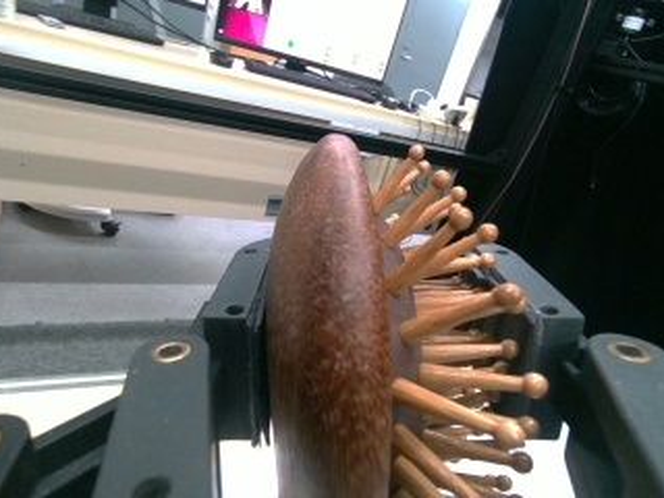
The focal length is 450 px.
The depth gap between the spot at pixel 146,436 and the farther spot at pixel 469,422 is 0.020 m.
The estimated depth of the spot at pixel 289,422 from the camera is 0.071 m.
The z-distance from the camera to the spot at pixel 528,71 is 1.169 m.
The spot at pixel 44,345 lies at roughly 1.151 m from the camera.
Seen from the camera, the spot at pixel 656,102 lies at a depth of 1.110 m.
The camera's distance to the spot at pixel 455,386 comes out to 0.088 m.
